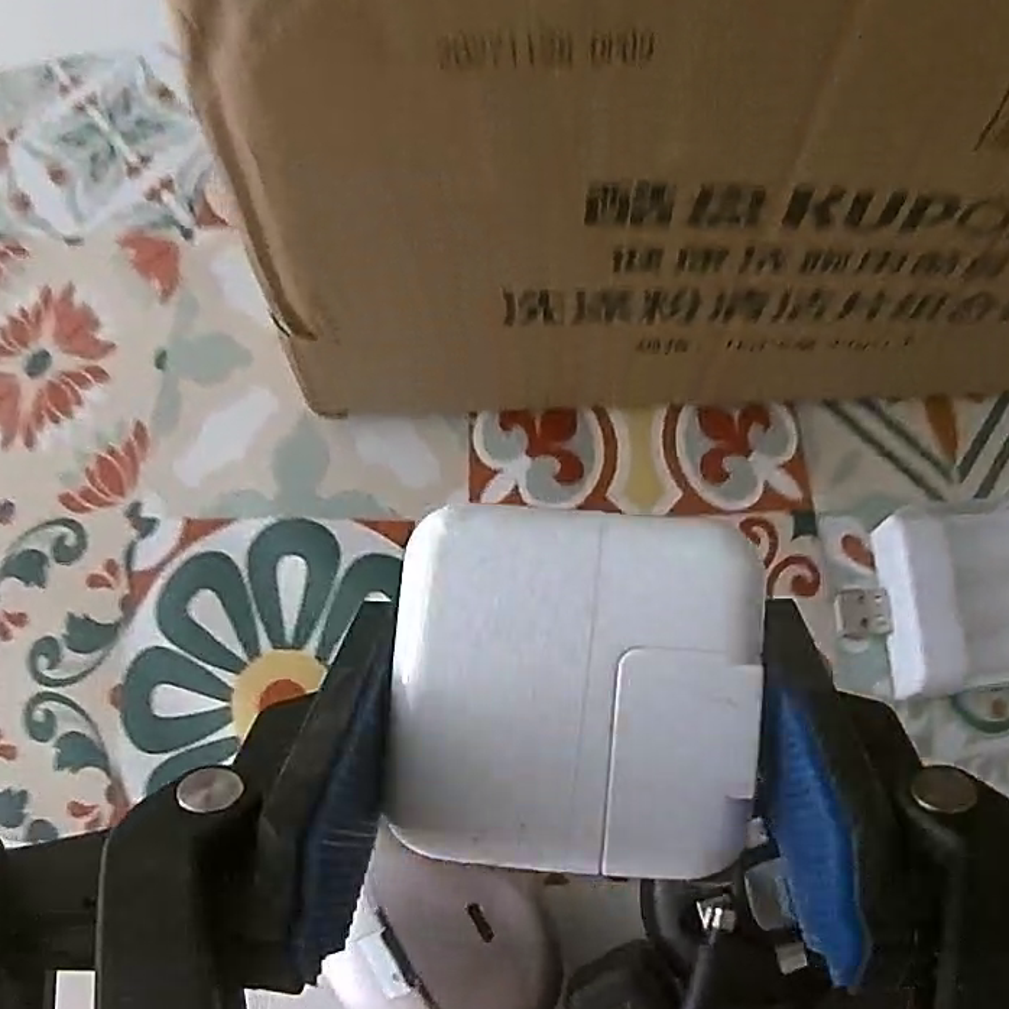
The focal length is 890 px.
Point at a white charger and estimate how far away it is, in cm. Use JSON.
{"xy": [571, 658], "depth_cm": 9.1}
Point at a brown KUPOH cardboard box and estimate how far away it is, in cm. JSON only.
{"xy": [636, 32], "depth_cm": 12.1}
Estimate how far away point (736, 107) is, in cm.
13.6
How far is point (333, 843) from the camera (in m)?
0.072
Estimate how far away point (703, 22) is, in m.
0.120
